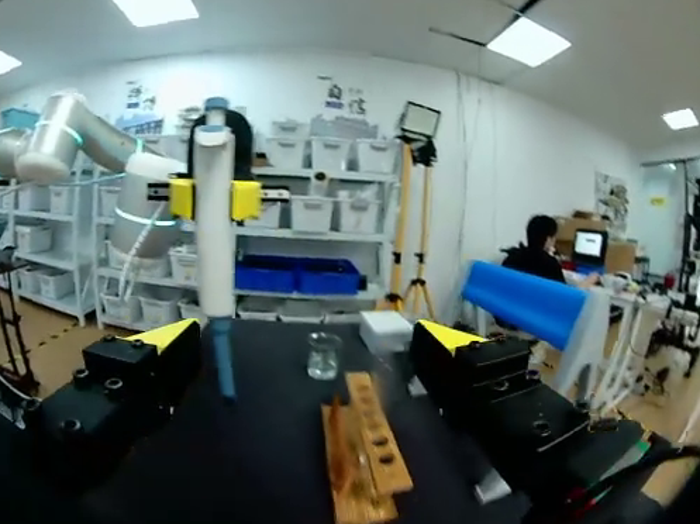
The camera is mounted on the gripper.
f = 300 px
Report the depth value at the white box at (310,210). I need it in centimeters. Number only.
190.9
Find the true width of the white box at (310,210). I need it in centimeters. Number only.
25.4
